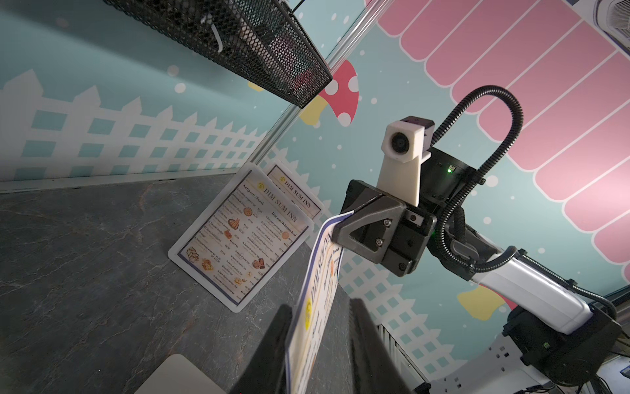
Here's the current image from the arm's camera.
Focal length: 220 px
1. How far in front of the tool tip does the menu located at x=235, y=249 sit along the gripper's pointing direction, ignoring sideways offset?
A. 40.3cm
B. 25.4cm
B
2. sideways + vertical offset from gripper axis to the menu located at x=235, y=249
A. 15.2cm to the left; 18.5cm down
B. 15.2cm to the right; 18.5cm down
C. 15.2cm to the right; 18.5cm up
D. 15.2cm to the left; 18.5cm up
A
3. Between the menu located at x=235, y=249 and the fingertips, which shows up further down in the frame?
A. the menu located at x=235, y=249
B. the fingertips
B
